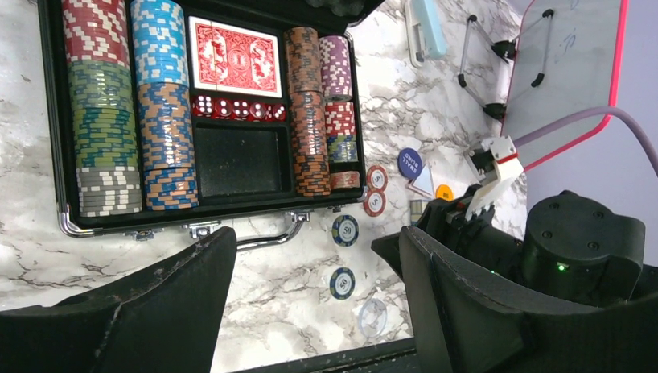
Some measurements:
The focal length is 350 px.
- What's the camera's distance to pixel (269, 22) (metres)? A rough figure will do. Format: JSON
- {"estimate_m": 0.35}
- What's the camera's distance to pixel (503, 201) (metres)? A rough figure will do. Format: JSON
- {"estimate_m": 0.73}
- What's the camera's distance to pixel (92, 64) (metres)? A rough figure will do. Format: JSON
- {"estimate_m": 0.25}
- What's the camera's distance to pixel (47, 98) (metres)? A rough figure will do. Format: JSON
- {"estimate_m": 0.24}
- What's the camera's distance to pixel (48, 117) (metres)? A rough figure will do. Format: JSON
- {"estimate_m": 0.25}
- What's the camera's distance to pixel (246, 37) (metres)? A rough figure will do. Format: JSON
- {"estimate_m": 0.35}
